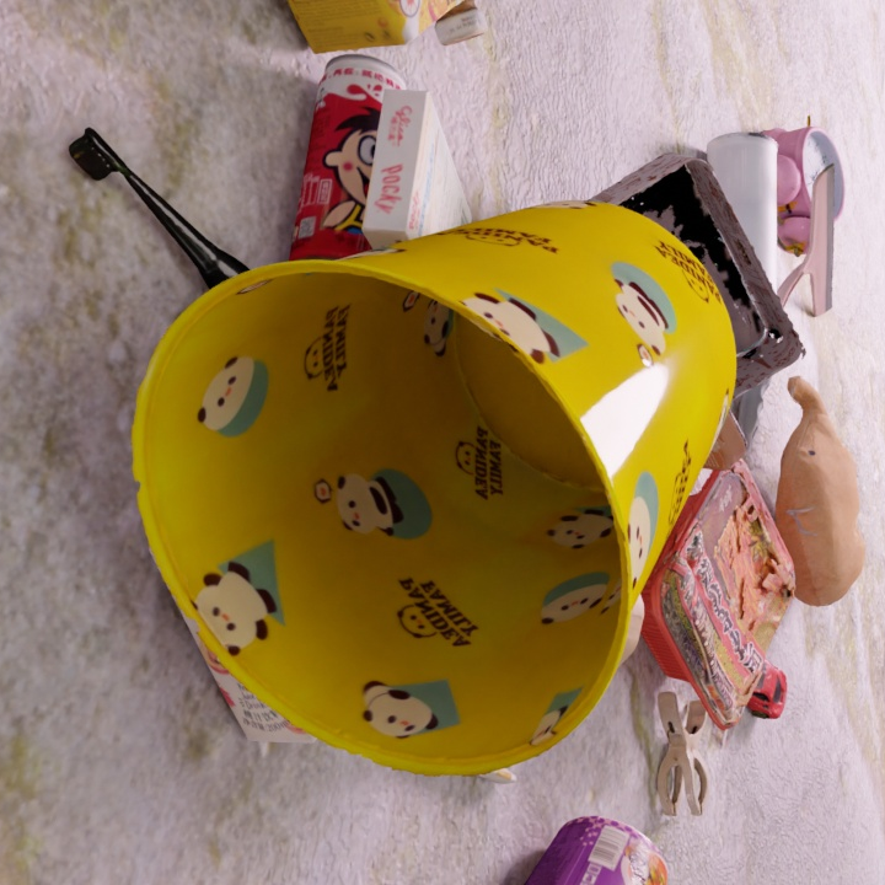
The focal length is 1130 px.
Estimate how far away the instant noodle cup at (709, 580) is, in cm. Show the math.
Edges: (742, 462), (719, 729)
Actual size across the line of sight ~ 22.2 cm
Size in pixels = sqrt((742 - 719)**2 + (729 - 462)**2) = 268 px
Distance from the camera = focal length * actual size / size in pixels = 1130 * 22.2 / 268 = 93.6 cm
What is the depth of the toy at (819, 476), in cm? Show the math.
Edges: (797, 376), (824, 606)
Actual size across the line of sight ~ 22.8 cm
Size in pixels = sqrt((824 - 797)**2 + (606 - 376)**2) = 232 px
Distance from the camera = focal length * actual size / size in pixels = 1130 * 22.8 / 232 = 111.1 cm
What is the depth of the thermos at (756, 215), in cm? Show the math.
Edges: (770, 138), (770, 283)
Actual size across the line of sight ~ 13.4 cm
Size in pixels = 283 - 138 = 145 px
Distance from the camera = focal length * actual size / size in pixels = 1130 * 13.4 / 145 = 104.4 cm
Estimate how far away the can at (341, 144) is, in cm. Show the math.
Edges: (369, 56), (322, 258)
Actual size across the line of sight ~ 12.1 cm
Size in pixels = sqrt((369 - 322)**2 + (258 - 56)**2) = 207 px
Distance from the camera = focal length * actual size / size in pixels = 1130 * 12.1 / 207 = 66.1 cm
